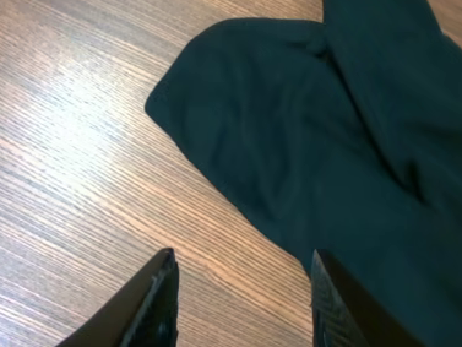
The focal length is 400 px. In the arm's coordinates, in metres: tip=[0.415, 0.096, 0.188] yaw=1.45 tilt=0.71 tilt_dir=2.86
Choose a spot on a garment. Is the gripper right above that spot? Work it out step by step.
Garment: pixel (338, 118)
Where the gripper would land: (210, 238)
Offset right in the image ≈ 0.099 m
Offset up in the image ≈ 0.094 m
Image right, in the arm's axes = (cos(yaw), sin(yaw)) = (cos(1.45), sin(1.45)) = (0.121, 0.993)
Image up, in the arm's axes = (-sin(yaw), cos(yaw)) = (-0.993, 0.121)
Move = offset right × image right + offset up × image up = 0.099 × (0.121, 0.993) + 0.094 × (-0.993, 0.121) = (-0.081, 0.110) m
New position = tip + move = (0.415, 0.096) + (-0.081, 0.110) = (0.334, 0.206) m
Length of the move = √((-0.081)² + 0.110²) = 0.137 m
Lined up (within 0.02 m)? 0.137 ≥ 0.02, so no
